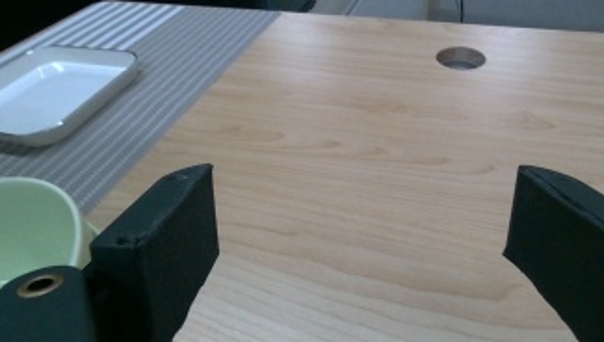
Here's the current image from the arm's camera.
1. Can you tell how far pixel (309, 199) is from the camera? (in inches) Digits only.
11.2
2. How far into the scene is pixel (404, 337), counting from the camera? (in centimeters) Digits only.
20.6
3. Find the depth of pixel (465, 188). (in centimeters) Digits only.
27.5
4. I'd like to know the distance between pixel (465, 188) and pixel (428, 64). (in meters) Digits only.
0.178
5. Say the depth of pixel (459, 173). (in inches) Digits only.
11.3
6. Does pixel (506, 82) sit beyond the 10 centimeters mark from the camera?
Yes.
